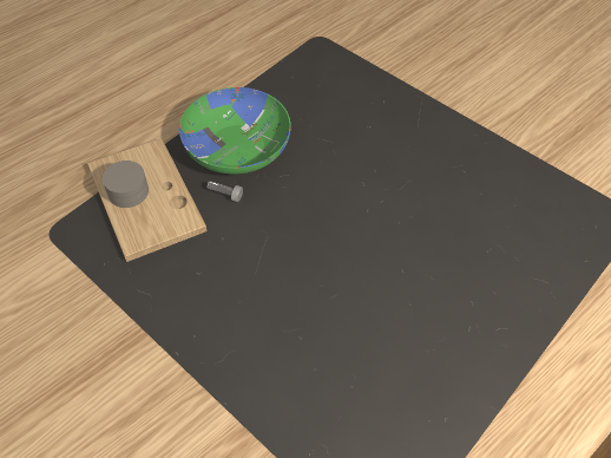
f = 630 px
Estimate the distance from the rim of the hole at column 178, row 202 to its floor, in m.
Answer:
0.007
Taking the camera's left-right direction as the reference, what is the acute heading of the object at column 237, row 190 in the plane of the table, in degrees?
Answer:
21
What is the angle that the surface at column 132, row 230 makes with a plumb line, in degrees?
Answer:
90
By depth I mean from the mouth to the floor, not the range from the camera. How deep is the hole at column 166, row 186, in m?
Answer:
0.006
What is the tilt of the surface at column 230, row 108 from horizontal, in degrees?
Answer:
40
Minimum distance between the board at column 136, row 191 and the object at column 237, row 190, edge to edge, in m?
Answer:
0.018
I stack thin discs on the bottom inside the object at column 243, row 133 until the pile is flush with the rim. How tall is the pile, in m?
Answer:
0.028
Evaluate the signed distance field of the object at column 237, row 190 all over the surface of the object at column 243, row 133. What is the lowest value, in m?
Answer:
0.009
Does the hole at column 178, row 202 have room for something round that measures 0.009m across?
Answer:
Yes.
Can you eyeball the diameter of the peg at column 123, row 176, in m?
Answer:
0.040
